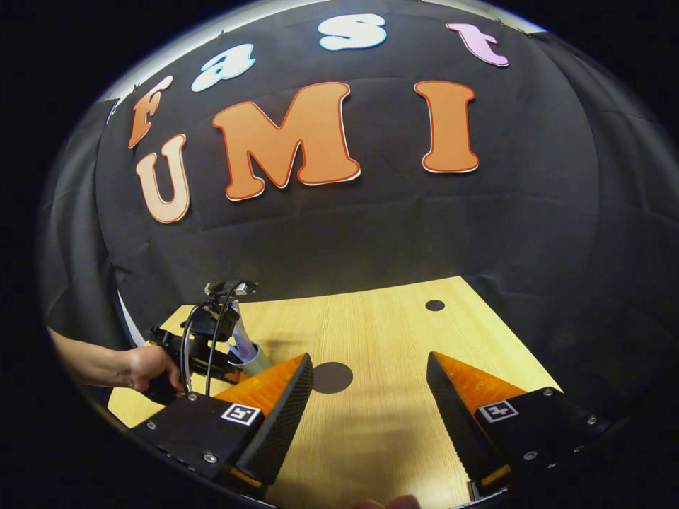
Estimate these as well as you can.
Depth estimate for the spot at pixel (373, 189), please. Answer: Close to 532mm.
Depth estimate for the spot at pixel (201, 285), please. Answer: Close to 694mm.
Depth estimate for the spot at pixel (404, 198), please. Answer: Close to 538mm.
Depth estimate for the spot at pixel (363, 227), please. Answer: Close to 581mm.
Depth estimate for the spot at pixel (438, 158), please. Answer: Close to 478mm.
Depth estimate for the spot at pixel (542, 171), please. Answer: Close to 426mm.
